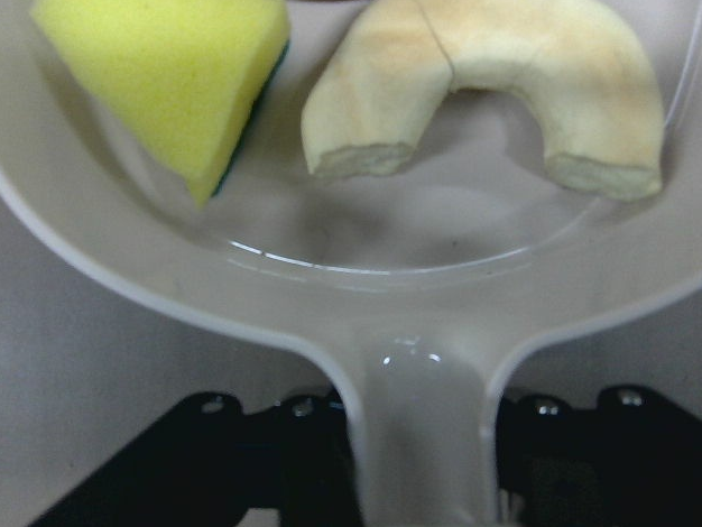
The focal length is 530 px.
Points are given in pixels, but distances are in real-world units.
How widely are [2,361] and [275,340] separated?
0.119 meters

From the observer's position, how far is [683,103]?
162 millimetres

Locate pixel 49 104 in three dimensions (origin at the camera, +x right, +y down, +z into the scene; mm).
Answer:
(-88, -47, 155)

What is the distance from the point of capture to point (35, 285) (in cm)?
18.4

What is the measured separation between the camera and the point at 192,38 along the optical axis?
142mm

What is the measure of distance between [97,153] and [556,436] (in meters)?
0.151

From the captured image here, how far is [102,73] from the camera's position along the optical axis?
5.66 inches

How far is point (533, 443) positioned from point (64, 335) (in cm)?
15.9

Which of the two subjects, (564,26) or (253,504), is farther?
(564,26)

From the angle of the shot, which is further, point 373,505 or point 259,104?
point 259,104

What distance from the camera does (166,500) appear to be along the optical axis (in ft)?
0.298

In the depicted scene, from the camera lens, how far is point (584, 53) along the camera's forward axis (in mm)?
142

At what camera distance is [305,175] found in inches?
6.73

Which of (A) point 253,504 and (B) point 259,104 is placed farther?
(B) point 259,104

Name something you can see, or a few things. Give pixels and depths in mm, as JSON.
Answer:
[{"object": "wedge", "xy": [163, 73], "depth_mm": 144}]

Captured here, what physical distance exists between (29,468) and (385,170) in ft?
0.543

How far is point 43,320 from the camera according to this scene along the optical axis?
0.607ft

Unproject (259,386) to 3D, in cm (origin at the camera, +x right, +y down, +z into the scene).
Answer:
(-3.2, 4.3, 18.5)
